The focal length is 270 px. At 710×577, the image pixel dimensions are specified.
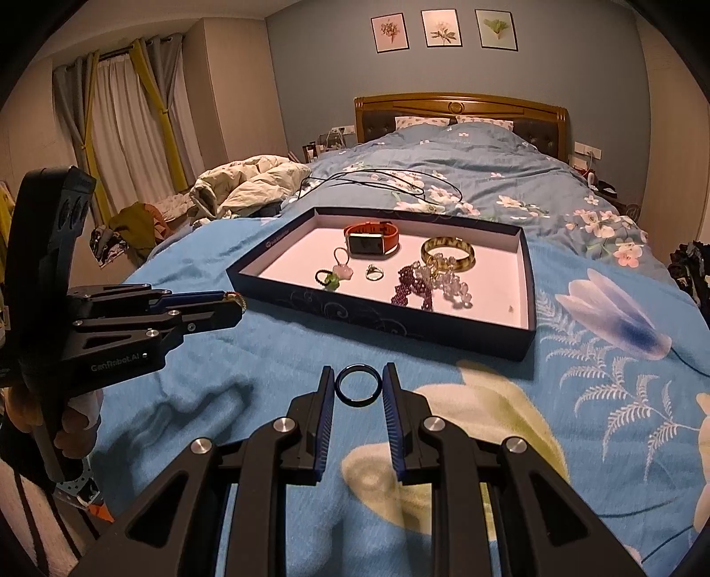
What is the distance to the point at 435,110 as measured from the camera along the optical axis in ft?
5.577

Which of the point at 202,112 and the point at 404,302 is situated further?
the point at 202,112

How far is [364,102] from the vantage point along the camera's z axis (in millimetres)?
1932

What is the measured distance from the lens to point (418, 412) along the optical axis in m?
0.084

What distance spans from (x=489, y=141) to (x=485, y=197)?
941 millimetres

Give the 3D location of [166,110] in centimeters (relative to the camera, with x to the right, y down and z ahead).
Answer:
(-171.5, -177.2, 149.7)

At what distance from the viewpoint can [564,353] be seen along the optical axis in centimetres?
17.1

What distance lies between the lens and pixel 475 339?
7.14 inches

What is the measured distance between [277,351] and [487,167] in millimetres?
1184

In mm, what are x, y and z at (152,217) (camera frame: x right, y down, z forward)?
(-1526, -675, 1529)

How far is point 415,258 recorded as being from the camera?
29.9cm

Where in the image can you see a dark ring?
[357, 385]

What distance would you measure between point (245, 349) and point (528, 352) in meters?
0.235

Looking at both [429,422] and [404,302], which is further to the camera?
[404,302]

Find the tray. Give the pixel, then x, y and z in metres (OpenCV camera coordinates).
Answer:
[400, 326], at (0.033, 0.015, 0.207)

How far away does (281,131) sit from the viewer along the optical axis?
8.069 ft

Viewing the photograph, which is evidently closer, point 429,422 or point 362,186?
point 429,422

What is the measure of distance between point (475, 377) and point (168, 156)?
112.15 inches

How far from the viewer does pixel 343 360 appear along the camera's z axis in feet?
0.662
